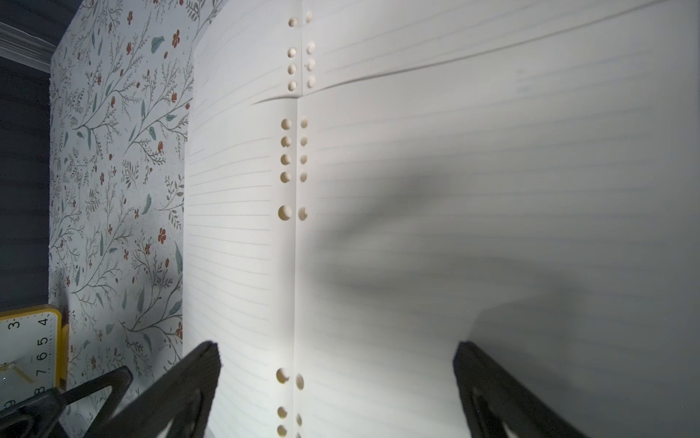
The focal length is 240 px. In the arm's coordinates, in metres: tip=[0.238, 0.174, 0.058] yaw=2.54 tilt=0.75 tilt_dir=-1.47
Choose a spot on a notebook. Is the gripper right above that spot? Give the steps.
Notebook: pixel (417, 189)
Spot straight below the gripper: (376, 326)
Gap right in the picture ≈ 0.022 m
Gap up in the picture ≈ 0.064 m
Picture right, in the arm's axes = (cos(yaw), sin(yaw)) = (cos(2.54), sin(2.54)) = (-0.824, 0.566)
Picture up, in the arm's axes = (-sin(yaw), cos(yaw)) = (-0.566, -0.824)
Move = gap right × picture right + gap up × picture up = 0.022 × (-0.824, 0.566) + 0.064 × (-0.566, -0.824) = (-0.054, -0.040) m
New position = tip + move = (0.238, 0.174) + (-0.054, -0.040) = (0.184, 0.134) m
Length of the move = √((-0.054)² + (-0.040)²) = 0.067 m
Lined up (within 0.02 m)? 0.067 ≥ 0.02, so no
